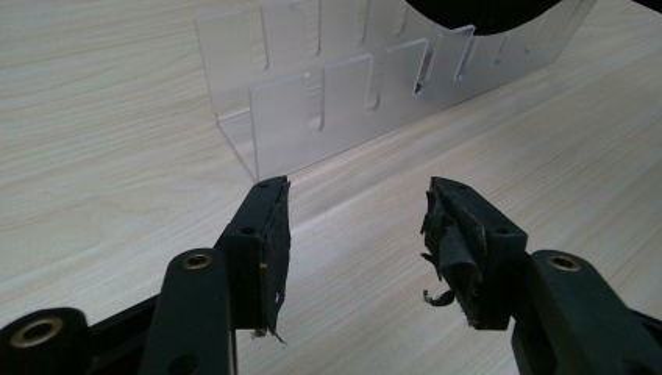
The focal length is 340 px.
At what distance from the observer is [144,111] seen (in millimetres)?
230

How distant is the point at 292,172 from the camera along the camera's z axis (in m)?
0.210

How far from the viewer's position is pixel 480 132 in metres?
0.253

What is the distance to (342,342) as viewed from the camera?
0.154 m

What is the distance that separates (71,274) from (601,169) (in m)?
0.334

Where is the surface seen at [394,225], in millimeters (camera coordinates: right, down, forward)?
(36, 22, 195)

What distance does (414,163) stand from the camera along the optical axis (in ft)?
0.743

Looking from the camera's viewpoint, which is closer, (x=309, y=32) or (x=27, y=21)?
(x=309, y=32)

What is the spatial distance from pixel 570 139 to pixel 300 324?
0.803 ft

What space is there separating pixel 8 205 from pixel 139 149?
6.9 centimetres

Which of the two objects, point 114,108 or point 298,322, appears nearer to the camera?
point 298,322

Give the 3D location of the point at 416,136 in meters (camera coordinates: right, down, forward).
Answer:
(0.060, -0.036, 0.242)

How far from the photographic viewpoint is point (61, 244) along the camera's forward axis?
6.60 inches

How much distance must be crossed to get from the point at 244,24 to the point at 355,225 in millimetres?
130

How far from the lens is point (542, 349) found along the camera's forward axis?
0.064 meters

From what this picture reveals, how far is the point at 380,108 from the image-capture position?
0.210 meters

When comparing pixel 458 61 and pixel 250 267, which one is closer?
pixel 250 267

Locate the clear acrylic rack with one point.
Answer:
(352, 86)
